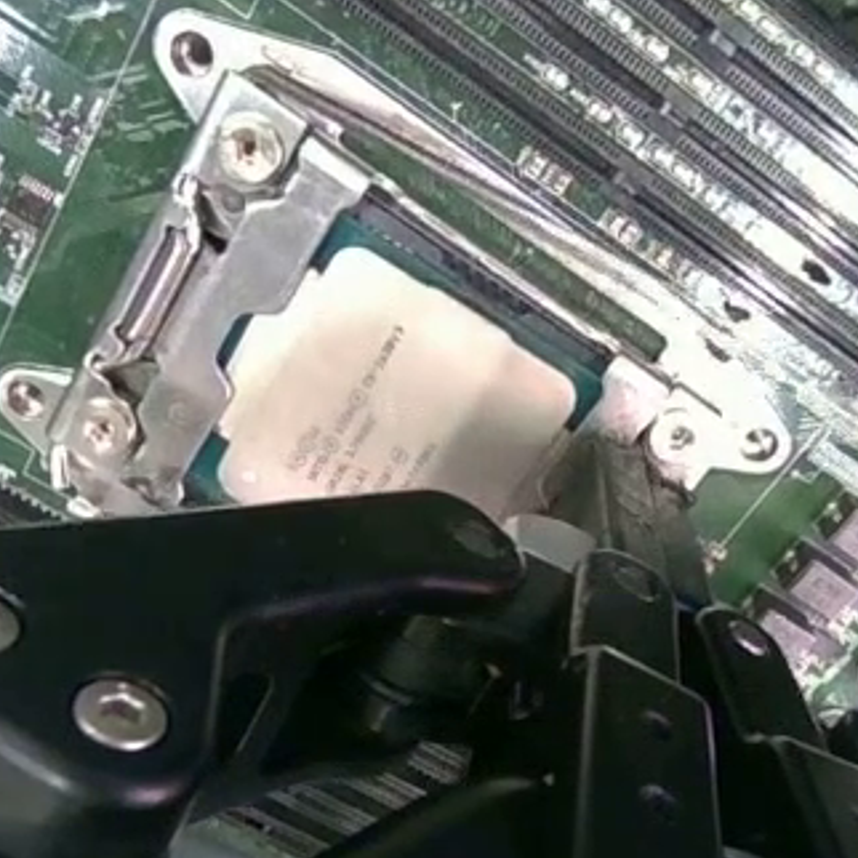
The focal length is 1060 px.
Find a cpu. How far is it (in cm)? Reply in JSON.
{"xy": [398, 401], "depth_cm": 15.0}
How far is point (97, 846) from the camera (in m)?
0.067
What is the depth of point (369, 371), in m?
0.148
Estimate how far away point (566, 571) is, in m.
0.127
